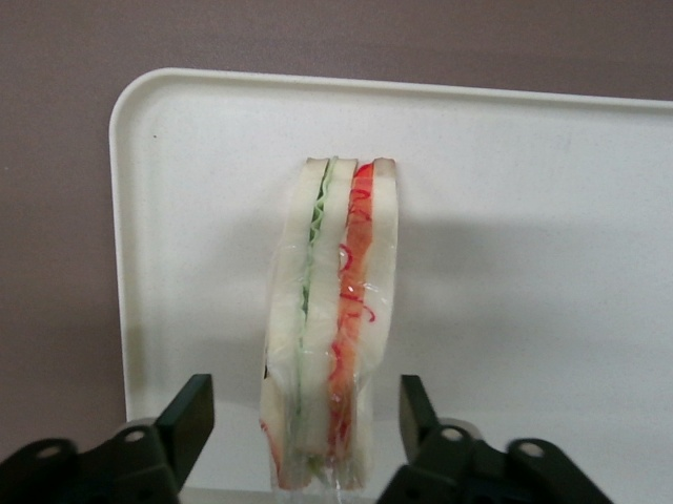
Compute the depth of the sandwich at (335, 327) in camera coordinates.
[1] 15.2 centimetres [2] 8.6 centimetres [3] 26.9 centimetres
1
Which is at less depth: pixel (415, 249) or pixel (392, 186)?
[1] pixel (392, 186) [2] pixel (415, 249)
1
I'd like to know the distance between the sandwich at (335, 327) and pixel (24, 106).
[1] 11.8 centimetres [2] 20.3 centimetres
2
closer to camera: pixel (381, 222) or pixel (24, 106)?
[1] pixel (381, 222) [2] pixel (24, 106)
1
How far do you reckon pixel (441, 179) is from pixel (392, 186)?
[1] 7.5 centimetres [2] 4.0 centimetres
2
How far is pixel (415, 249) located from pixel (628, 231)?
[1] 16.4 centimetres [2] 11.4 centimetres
2
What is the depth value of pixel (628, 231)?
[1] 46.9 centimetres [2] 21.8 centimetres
2
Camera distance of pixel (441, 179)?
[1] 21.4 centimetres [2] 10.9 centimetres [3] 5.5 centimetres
1
